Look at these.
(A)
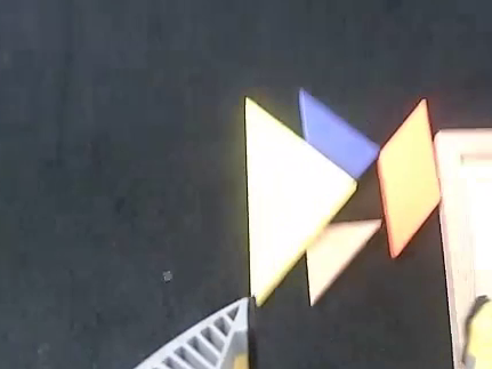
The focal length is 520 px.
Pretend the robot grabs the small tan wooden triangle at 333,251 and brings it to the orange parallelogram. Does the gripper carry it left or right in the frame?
Right

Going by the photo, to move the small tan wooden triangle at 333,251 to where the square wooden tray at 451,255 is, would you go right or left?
Right

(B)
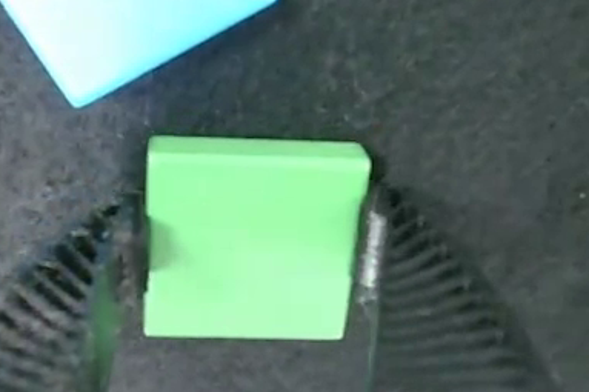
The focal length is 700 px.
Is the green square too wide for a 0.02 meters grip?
Yes

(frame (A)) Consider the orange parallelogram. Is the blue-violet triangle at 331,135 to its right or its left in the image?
Left

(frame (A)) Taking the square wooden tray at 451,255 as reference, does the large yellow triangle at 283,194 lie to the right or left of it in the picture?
Left

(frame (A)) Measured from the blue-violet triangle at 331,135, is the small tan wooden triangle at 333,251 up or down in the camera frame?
Down

